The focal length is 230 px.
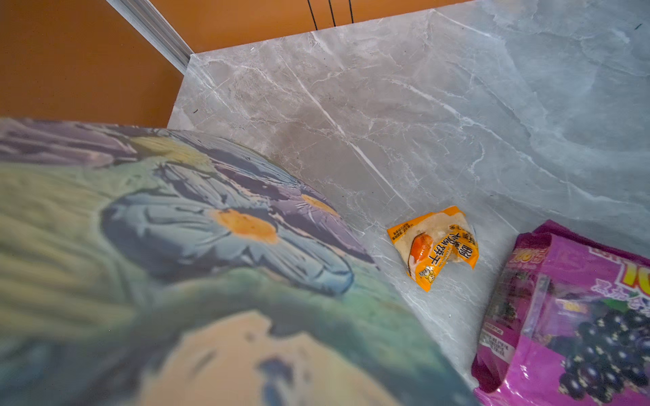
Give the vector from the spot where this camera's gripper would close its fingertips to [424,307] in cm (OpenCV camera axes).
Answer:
(12.2, 6.6, 16.7)

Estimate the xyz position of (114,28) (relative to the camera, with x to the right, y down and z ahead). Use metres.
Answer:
(-0.393, -0.306, 0.439)

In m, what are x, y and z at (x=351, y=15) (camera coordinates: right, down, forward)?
(0.065, -0.325, 0.434)

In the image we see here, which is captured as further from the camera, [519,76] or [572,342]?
[519,76]

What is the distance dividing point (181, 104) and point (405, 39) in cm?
46.7

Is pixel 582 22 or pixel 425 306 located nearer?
pixel 425 306

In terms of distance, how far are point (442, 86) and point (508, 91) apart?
80 mm

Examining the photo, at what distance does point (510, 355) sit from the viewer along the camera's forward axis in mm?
182

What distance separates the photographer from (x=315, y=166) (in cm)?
35.6

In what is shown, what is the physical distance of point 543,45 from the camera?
30.4 cm

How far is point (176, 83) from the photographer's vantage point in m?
0.566

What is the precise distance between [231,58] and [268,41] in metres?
0.090

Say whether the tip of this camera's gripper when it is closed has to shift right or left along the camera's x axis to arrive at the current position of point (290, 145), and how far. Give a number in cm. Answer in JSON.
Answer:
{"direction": "left", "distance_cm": 4.6}

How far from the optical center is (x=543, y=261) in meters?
0.191

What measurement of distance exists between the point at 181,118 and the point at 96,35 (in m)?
0.177

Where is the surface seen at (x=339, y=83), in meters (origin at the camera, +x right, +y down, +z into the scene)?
(0.037, -0.185, 0.391)

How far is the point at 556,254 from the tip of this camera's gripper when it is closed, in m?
0.215

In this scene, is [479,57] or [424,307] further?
[479,57]

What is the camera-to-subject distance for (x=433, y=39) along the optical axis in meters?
0.359

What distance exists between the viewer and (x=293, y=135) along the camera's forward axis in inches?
15.26

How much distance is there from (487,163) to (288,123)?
29.9 cm

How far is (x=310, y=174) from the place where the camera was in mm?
355

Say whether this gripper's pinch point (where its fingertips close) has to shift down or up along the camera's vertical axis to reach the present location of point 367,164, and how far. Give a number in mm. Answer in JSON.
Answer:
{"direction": "up", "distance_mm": 97}

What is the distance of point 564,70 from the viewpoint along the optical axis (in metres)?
0.287

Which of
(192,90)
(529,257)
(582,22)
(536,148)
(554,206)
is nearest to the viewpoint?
(529,257)

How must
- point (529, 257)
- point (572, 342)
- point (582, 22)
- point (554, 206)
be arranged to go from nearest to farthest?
point (572, 342), point (529, 257), point (554, 206), point (582, 22)

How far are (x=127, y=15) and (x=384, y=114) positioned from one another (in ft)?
1.771
